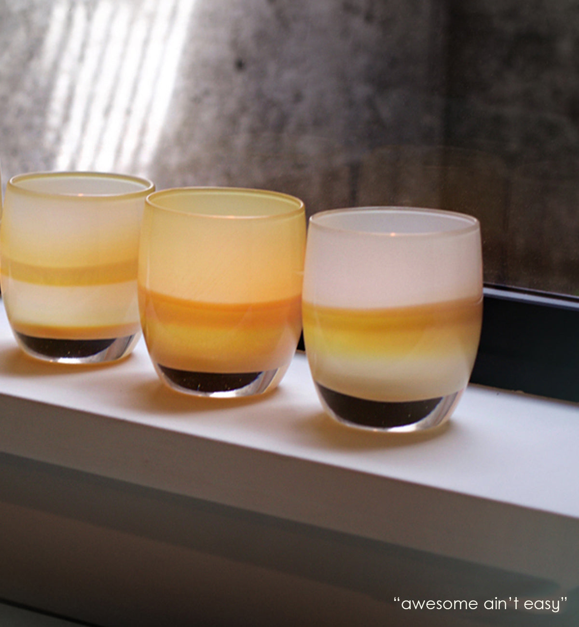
### how far apart the rounded glass rim at (417, 211) and the clear glass base at (387, 412)
I need it in cm. Number only.
7.8

### What's the camera depth reading for the rounded glass rim at (417, 211)? I need it in cm. Number only.
45.0

### Using depth, how far is the glass votive candle holder at (391, 314) from the point at (27, 538)? I need it in cm. Number only.
22.0

### In this picture, how far from the camera is the glass votive candle holder at (391, 314)? I need it in cm. Number only.
41.3

### Is the point at (27, 538) farther from the camera than the point at (192, 428), or is it the other way around?
point at (27, 538)

### Tell me the distance from the camera to the clear glass base at (387, 412). I need it in cm. Number only.
43.2

